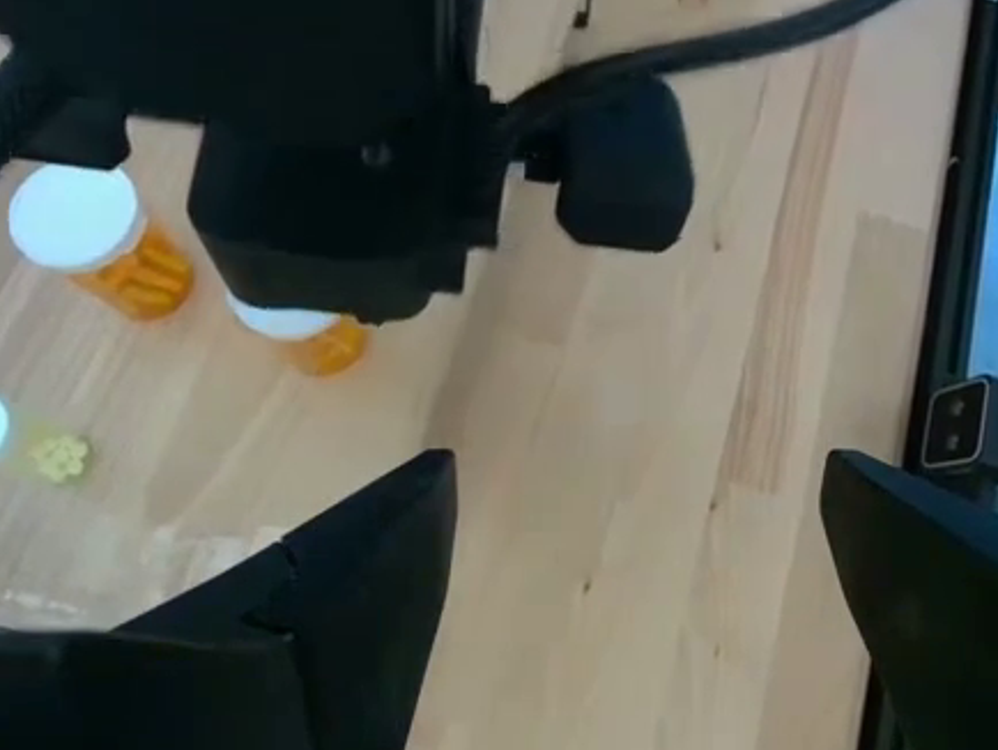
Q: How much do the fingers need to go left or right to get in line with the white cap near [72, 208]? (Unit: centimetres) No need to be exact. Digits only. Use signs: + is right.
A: -19
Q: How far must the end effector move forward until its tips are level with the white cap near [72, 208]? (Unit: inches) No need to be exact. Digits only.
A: 7
